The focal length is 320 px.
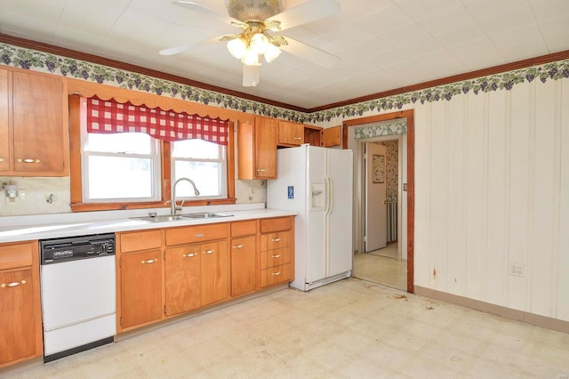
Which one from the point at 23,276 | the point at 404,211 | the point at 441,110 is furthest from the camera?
the point at 404,211

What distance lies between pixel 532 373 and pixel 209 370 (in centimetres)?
220

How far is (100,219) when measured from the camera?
9.50ft

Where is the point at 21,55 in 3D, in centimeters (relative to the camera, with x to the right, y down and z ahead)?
(-213, -108, 255)

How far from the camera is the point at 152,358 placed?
7.59 feet

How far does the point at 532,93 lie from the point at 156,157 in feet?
12.1

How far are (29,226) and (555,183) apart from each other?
14.5ft

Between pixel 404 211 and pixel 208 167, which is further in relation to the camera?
pixel 404 211

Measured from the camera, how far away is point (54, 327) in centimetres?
221

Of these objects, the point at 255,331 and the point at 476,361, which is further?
the point at 255,331

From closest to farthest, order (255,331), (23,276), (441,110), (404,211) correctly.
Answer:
(23,276) → (255,331) → (441,110) → (404,211)

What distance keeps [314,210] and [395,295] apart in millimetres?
1338

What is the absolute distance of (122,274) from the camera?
8.25 ft

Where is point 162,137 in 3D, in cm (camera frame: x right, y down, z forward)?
(-127, -54, 327)

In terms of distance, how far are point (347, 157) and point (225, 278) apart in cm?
220

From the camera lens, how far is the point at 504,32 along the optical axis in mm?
2391

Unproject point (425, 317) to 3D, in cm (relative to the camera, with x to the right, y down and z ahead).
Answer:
(135, 122, 303)

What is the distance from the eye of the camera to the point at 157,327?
109 inches

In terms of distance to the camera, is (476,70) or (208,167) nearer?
(476,70)

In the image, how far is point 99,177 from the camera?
9.80 feet

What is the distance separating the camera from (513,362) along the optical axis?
7.42 feet

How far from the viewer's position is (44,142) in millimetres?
2393

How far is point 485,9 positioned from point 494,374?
243 cm
